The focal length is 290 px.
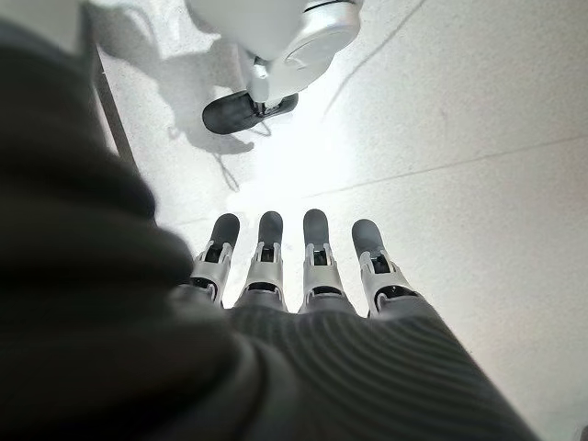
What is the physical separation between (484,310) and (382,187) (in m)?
0.360

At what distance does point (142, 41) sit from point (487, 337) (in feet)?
2.987

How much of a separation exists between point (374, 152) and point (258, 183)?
23.3 centimetres

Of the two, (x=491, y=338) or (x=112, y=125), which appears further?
(x=491, y=338)

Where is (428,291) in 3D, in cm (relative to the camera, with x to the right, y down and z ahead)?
(32.5, 18.7, 61.9)

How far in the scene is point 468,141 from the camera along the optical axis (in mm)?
570

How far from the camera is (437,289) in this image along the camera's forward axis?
619mm

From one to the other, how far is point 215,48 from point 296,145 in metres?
0.221

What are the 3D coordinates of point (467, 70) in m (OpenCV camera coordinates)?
(0.356, -0.247, 0.546)

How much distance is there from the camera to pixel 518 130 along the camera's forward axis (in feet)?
1.883

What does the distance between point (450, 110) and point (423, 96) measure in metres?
0.061

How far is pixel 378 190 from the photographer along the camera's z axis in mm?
575

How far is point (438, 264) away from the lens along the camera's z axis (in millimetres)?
610

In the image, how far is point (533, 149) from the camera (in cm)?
58.2

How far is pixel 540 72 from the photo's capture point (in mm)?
556

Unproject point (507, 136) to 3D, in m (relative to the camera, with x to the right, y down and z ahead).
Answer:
(0.453, -0.130, 0.575)

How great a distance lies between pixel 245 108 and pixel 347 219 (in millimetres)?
290

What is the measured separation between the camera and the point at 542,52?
54.9 cm

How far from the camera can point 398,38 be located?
1.734ft
